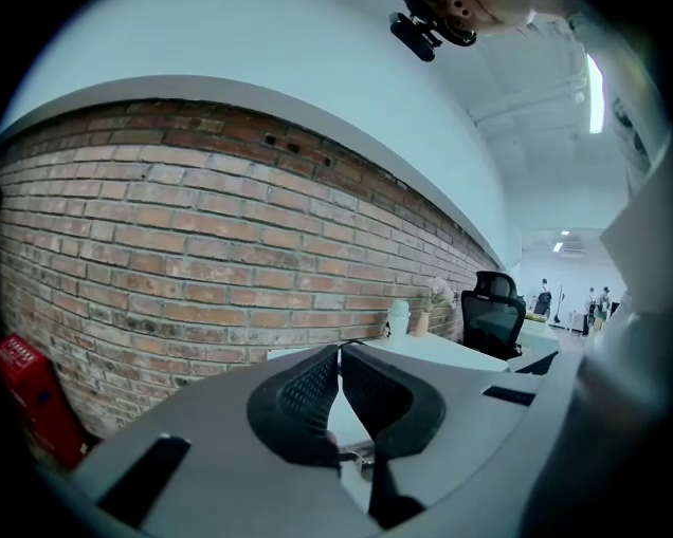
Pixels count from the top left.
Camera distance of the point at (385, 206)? Somewhere near 60.6 cm.
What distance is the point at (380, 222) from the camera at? It's about 59.8 cm away.
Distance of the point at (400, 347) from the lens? It's 57.2 cm away.
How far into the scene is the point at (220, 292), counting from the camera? It's 36.3 cm away.
